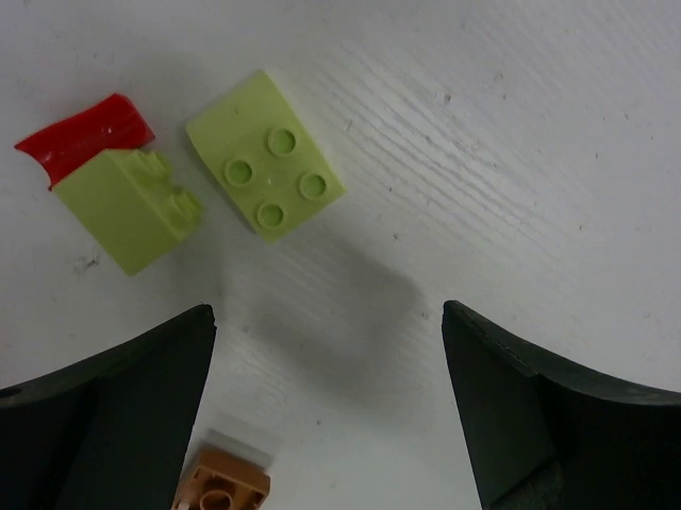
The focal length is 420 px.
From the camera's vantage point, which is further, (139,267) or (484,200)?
(484,200)

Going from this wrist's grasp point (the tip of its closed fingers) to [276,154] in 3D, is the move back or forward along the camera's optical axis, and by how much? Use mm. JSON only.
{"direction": "back", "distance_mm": 22}

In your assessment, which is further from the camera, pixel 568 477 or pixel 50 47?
pixel 50 47

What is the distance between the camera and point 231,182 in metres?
0.127

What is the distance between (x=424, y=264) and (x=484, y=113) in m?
0.060

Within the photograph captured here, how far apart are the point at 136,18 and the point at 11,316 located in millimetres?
114

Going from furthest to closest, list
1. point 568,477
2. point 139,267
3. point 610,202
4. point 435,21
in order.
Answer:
point 610,202 → point 435,21 → point 139,267 → point 568,477

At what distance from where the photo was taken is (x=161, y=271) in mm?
153

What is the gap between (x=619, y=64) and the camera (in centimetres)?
15.3

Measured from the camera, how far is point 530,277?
0.171 metres

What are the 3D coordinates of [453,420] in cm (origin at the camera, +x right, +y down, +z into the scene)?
(4.9, 7.2, 18.5)

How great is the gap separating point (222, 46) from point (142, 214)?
0.063 meters

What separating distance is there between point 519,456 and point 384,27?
0.133 m

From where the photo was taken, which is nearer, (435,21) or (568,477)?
(568,477)

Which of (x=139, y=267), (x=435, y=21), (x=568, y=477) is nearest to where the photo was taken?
(x=568, y=477)

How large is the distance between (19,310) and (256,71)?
0.398ft

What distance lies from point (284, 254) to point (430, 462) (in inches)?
4.60

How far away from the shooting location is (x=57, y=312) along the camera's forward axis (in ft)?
0.502

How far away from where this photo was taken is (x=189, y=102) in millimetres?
140

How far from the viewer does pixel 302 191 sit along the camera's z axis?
131 mm

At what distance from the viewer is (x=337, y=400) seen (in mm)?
176

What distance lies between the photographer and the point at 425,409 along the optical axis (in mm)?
182

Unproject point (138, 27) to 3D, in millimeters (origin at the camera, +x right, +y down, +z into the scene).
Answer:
(-65, -74, 133)

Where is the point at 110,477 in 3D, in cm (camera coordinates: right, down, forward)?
(-4.6, 4.4, 8.3)

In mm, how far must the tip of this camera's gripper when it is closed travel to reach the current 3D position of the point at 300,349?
28

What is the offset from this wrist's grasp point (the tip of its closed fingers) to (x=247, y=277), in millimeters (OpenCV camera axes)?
(-30, -12, 9)

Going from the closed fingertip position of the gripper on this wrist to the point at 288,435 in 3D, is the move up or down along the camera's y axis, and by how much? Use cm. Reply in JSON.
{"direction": "down", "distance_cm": 5.6}
